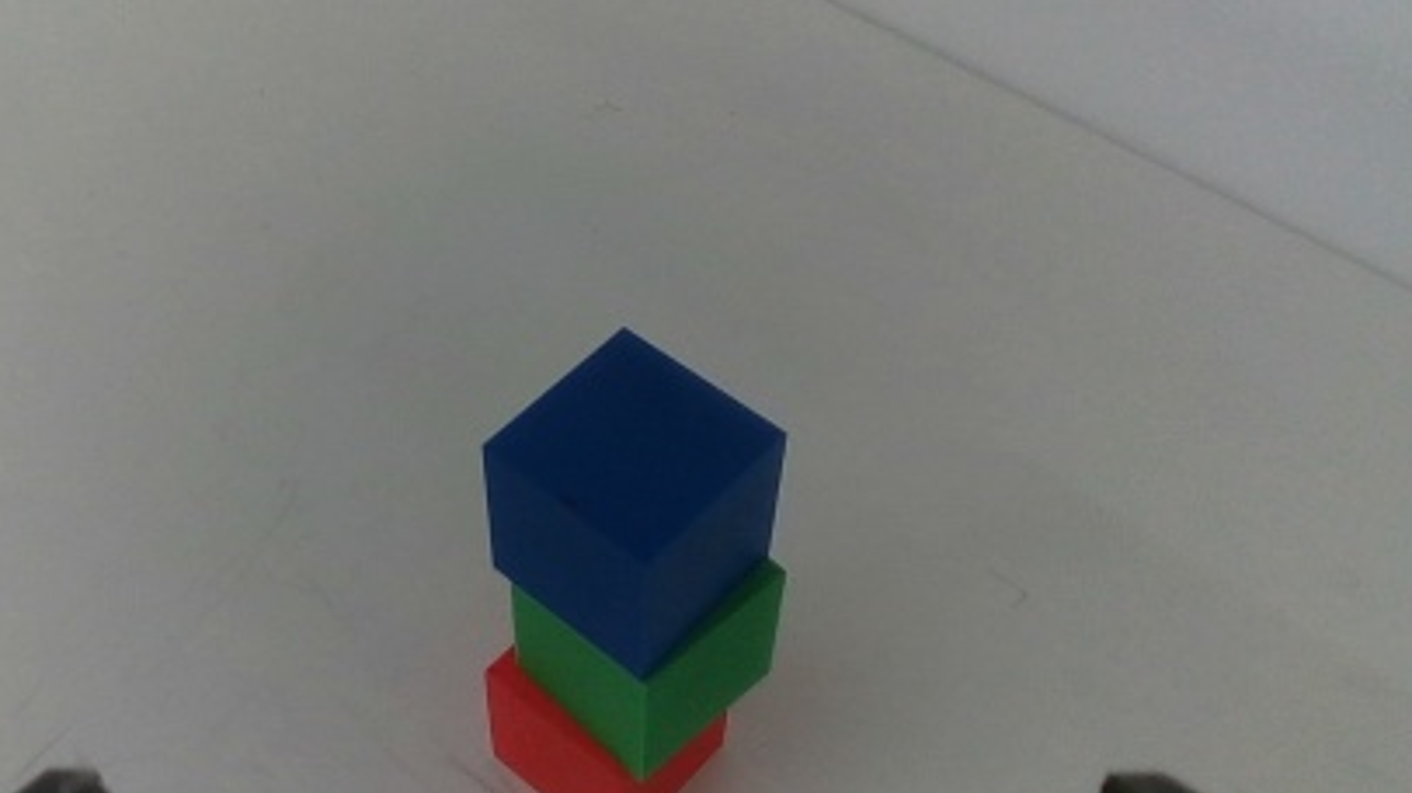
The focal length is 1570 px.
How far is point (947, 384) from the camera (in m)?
0.554
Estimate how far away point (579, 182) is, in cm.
61.7
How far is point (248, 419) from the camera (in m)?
0.557
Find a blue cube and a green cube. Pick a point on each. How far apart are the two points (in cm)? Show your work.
Blue cube: pixel (634, 471), depth ≈ 34.2 cm
Green cube: pixel (648, 714), depth ≈ 38.1 cm
Offset across the image ≈ 6.0 cm
Depth offset = 38.1 − 34.2 = 3.9 cm
Distance = √(offset across the image² + depth offset²) = √(6.0² + 3.9²) = 7.2 cm
